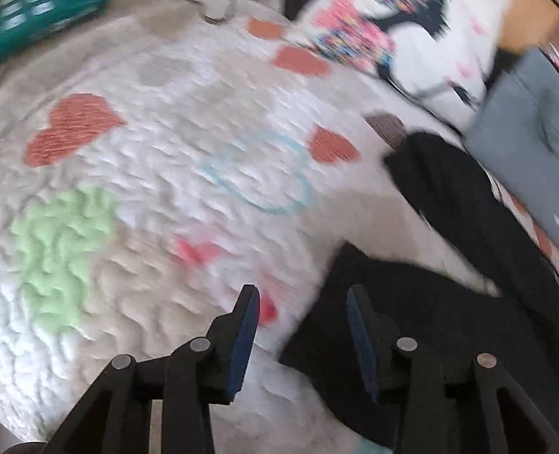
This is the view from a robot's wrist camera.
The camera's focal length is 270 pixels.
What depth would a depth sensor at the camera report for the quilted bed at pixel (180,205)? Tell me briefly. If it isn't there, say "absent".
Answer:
7.0 inches, roughly.
